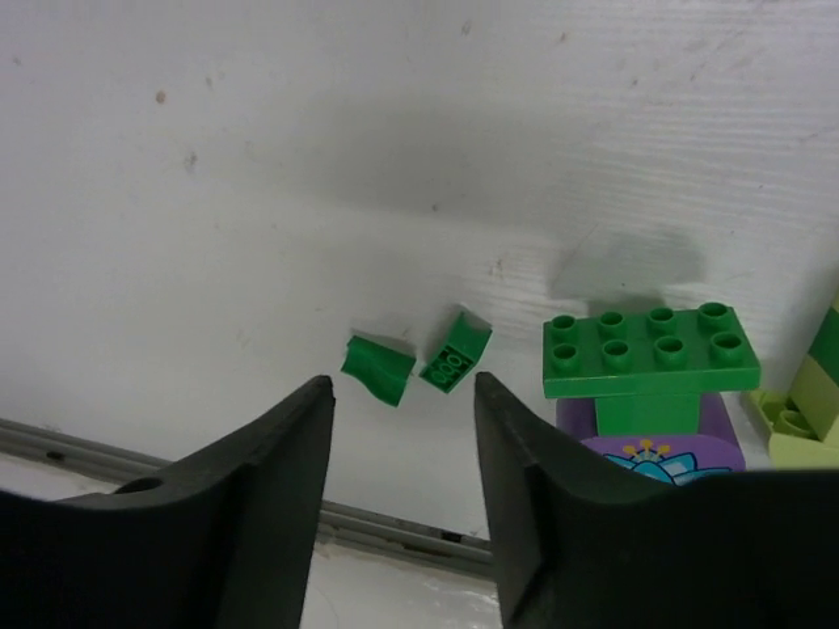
estimated depth of the purple block seen at x=677, y=459:
7 inches
viewer distance to the green brick seen at x=657, y=353:
6 inches
